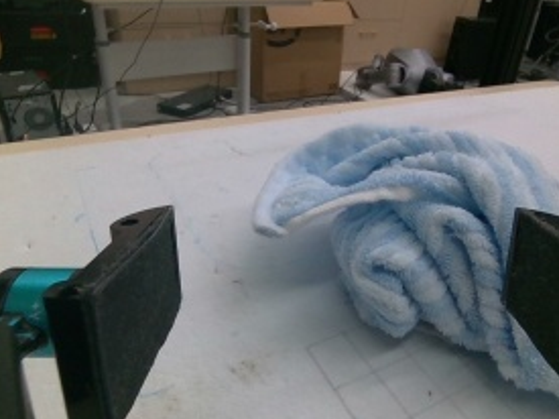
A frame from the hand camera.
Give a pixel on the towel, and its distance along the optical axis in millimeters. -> (436, 243), 179 mm
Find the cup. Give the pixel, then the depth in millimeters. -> I can't tell, because I don't see any cup.
